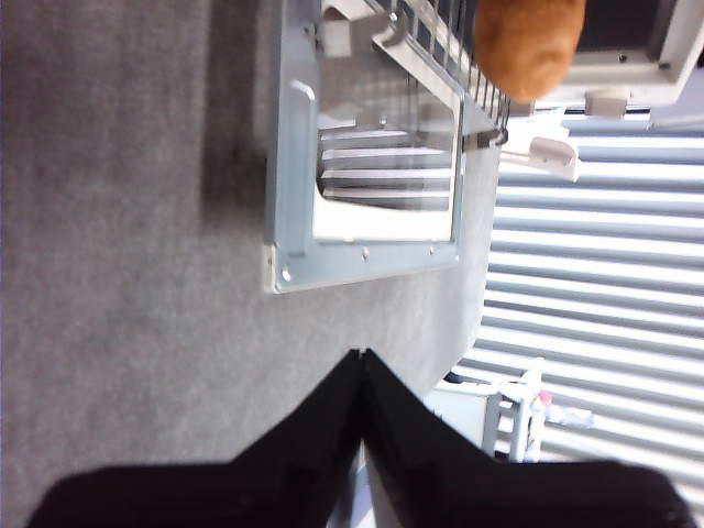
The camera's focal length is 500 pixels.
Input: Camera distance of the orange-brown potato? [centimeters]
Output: roughly 26 cm
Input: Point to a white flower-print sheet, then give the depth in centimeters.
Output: no white flower-print sheet in this image
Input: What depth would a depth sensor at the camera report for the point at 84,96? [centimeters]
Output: roughly 17 cm
